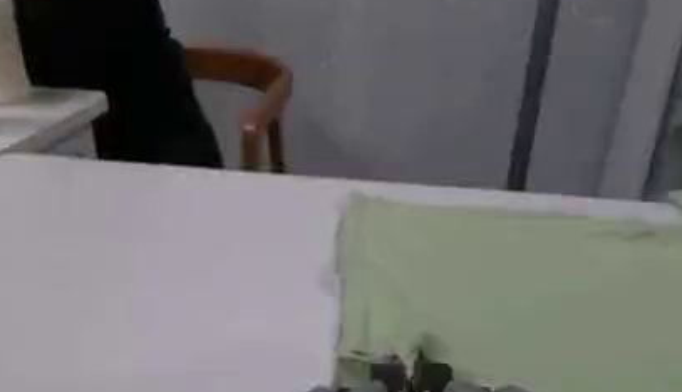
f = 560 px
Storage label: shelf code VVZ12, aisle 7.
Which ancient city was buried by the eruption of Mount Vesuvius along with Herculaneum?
Pompeii
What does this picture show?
It shows a white table with light green fabric laid on it, and a wooden chair in the background.
What is the Euclidean distance between the spot at (230, 24) and the point at (625, 324)? (in m) Tell me briefly.
My estimate is 1.62 m.
what depth is the point at (625, 324) at
(in m) Tell me briefly.
0.36 m from the camera.
How far does the spot at (436, 15) sit from the spot at (76, 52)? (in m) Tell me briefly.
I'd say 1.13 m.
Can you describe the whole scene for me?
A pale green piece of fabric lies spread out on a white table, with dark gripper parts showing at the bottom edge. Behind the table there is a brown wooden chair and something black beside it. The background is a greyish wall or panel with a dark vertical strip.
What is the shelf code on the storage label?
VVZ12
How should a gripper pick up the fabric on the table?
Pinch an edge and lift gently.
